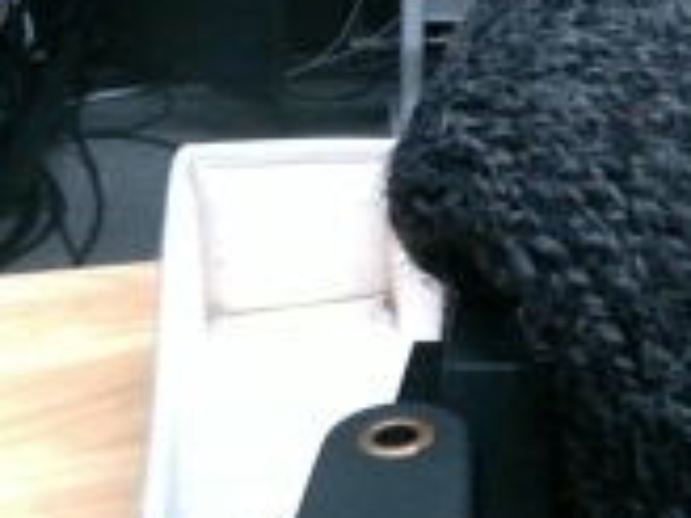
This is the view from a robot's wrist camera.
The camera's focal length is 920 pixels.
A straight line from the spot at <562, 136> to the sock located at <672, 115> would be 10mm long.
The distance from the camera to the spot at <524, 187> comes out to 76mm.
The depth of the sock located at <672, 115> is 74mm.
